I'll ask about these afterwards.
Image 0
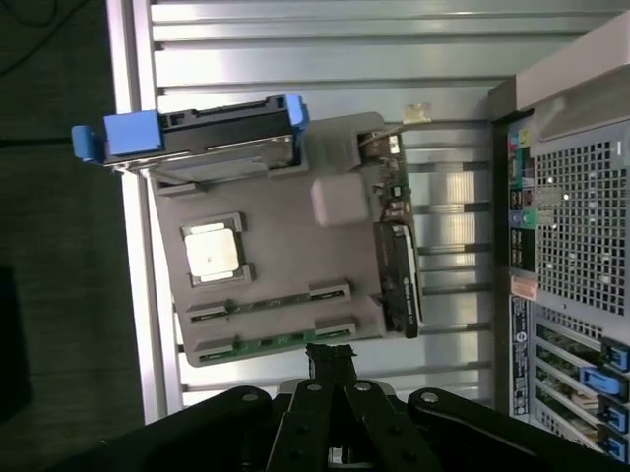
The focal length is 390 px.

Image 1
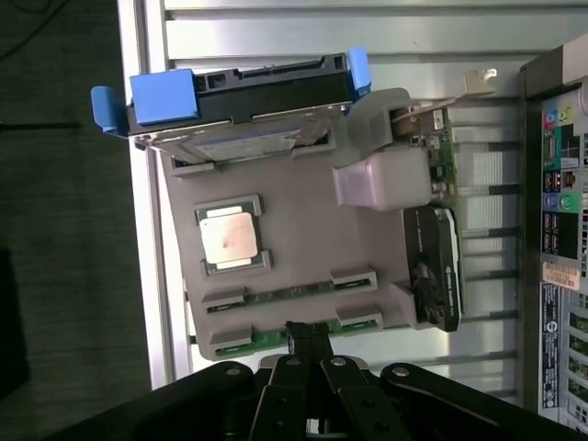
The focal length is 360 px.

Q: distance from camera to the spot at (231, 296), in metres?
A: The depth of the spot at (231, 296) is 0.294 metres.
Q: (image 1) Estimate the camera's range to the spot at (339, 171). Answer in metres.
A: The spot at (339, 171) lies at roughly 0.295 metres from the camera.
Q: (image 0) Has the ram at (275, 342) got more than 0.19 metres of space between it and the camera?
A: Yes.
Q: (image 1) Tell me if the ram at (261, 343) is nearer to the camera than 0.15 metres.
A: No.
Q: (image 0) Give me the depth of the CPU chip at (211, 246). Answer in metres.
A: From where the picture was taken, the CPU chip at (211, 246) is about 0.339 metres away.
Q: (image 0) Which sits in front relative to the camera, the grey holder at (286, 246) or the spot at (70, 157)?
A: Checking the grey holder at (286, 246) against the spot at (70, 157), the one with less depth is the grey holder at (286, 246).
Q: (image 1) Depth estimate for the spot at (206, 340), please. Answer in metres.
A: Seen from the camera, the spot at (206, 340) lies at a depth of 0.316 metres.
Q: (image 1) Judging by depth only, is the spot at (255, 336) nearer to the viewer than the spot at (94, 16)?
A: Yes.
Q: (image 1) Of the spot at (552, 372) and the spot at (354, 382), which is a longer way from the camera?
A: Measured from the camera, the farther of the spot at (552, 372) and the spot at (354, 382) is the spot at (552, 372).
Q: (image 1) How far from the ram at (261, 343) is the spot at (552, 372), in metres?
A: The segment joining the spot at (552, 372) and the ram at (261, 343) has a length of 0.272 metres.
